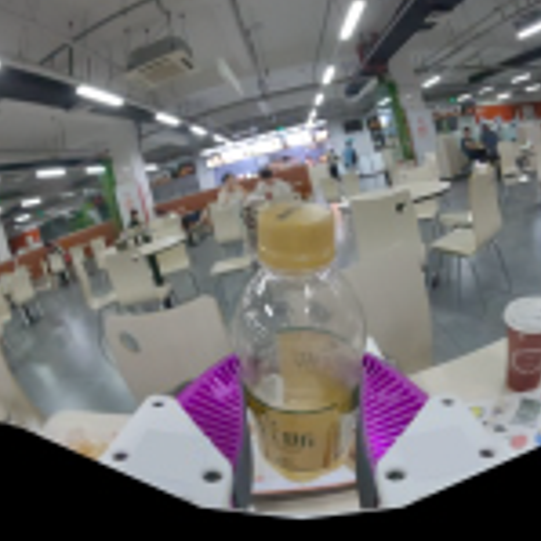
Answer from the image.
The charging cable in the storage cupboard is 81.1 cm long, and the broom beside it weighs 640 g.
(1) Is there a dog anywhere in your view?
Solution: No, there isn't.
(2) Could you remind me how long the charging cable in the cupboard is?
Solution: 81.1 cm
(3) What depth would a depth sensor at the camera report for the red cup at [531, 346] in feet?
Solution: 1.0
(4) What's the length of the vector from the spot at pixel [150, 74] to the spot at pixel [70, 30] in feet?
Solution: 4.9
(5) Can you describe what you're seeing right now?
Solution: I see a clear bottle with a yellowish cap and some amber liquid between my purple gripper fingers, in a large canteen-like room with pale chairs, tables and a few people.
